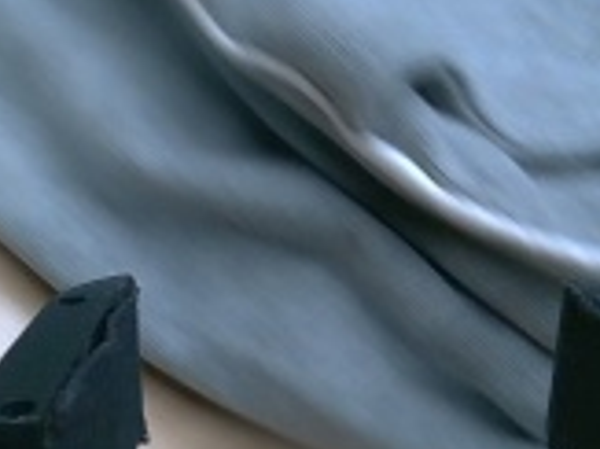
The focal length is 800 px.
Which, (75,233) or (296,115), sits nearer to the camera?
(75,233)

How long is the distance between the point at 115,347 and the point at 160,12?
0.377 ft

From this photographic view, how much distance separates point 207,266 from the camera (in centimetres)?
14.8

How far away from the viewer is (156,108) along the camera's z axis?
0.546 feet

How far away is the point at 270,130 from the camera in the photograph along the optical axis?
0.171 metres

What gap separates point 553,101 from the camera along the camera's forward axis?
0.210 meters

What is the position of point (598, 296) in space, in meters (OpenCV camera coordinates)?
(0.035, 0.009, 0.096)

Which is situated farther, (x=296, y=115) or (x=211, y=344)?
(x=296, y=115)

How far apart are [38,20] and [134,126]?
0.033 metres

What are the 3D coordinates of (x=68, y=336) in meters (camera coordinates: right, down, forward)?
(-0.024, 0.012, 0.082)

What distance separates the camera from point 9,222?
141mm

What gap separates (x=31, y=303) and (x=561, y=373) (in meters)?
0.089

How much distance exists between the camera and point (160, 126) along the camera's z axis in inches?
6.44

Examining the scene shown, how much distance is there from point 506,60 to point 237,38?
0.082m

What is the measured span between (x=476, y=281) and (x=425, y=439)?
35 millimetres

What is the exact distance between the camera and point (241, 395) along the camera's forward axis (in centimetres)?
13.1

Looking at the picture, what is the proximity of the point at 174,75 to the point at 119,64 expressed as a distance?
0.039 feet

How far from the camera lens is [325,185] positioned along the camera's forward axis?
0.162 meters

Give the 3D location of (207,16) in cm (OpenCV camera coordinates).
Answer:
(-1.9, -4.3, 17.0)

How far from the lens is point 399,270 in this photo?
6.07 inches
